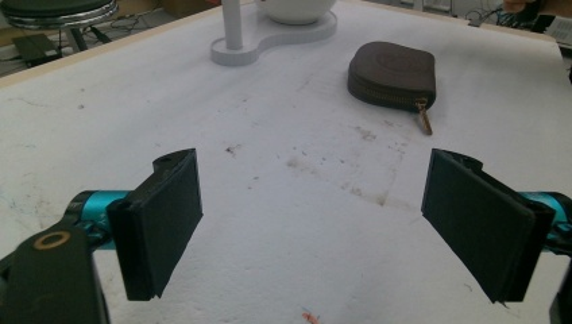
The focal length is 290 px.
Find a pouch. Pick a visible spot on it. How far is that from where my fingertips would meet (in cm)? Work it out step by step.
Where the fingertips would meet: at (311, 181), depth ≈ 11.4 cm
Pouch: at (390, 74), depth ≈ 28.5 cm
Forward = object depth − fingertip depth = 28.5 − 11.4 = 17.1 cm
Right of the fingertips ≈ 9.2 cm
Down from the fingertips ≈ -9.3 cm
Distance = √(forward² + right² + down²) = √(17.1² + 9.2² + (-9.3)²) = 21.5 cm
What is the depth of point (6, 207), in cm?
18.1
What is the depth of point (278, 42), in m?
0.395
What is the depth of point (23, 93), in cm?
28.2
